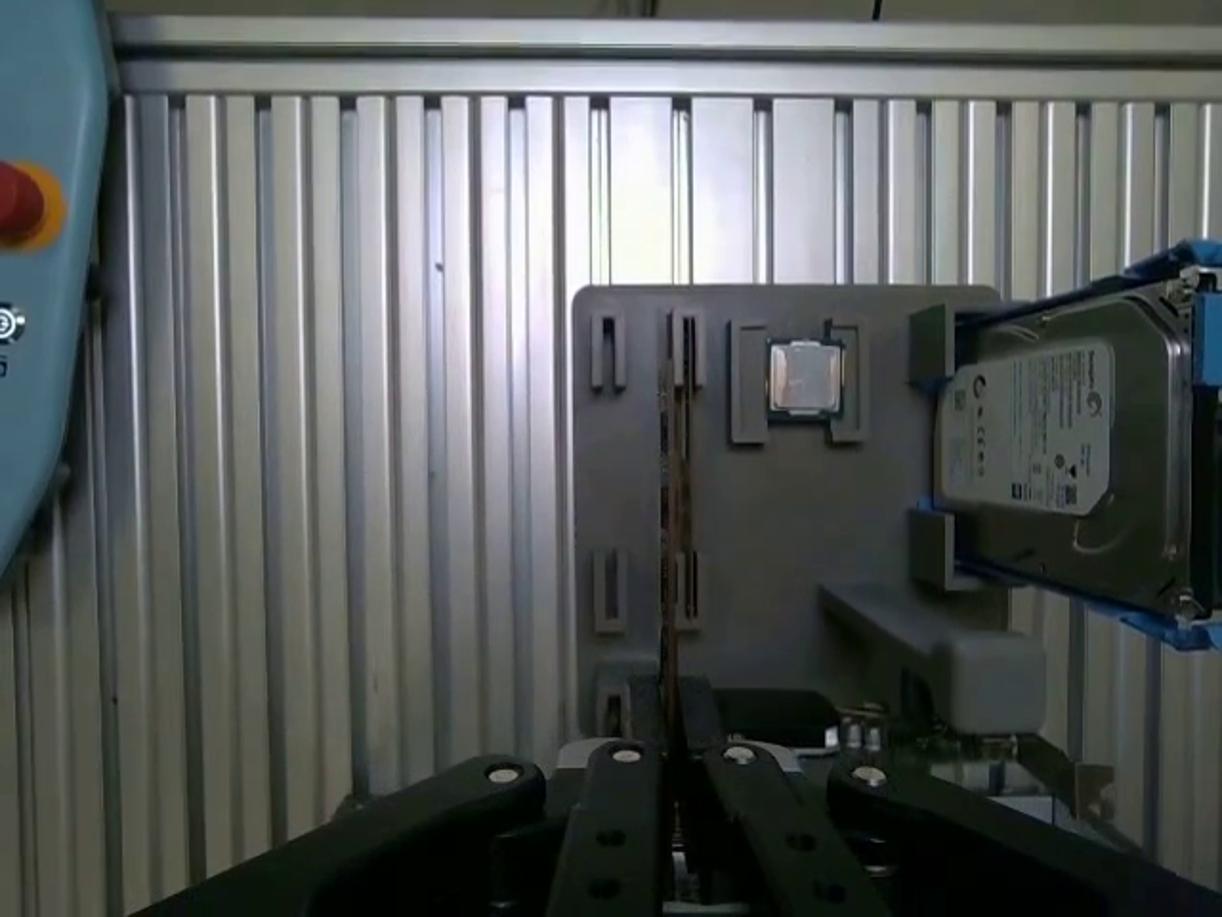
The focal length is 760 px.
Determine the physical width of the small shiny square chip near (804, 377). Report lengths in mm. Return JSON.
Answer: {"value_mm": 34}
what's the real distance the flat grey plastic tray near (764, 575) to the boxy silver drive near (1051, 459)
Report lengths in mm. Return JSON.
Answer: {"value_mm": 135}
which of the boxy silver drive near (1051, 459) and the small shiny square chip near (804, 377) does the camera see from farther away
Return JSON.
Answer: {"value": "small shiny square chip"}
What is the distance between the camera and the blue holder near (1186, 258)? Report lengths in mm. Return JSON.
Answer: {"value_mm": 214}
